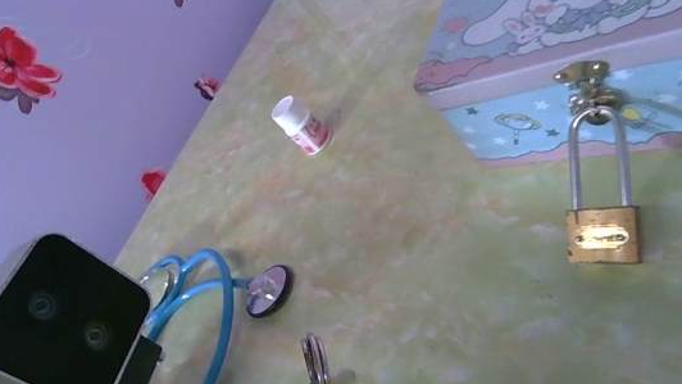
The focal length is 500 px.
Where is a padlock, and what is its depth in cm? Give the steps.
Location: (603, 234)
Edge pixels: (597, 107), (604, 262)
Apparent size = √((604 - 597)² + (262 - 107)²) = 155 px
Real size ≈ 7.2 cm
Distance = focal length × real size / apparent size = 500 × 7.2 / 155 = 23.2 cm
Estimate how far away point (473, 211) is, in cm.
30.2
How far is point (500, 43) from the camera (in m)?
0.250
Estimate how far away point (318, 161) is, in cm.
44.7
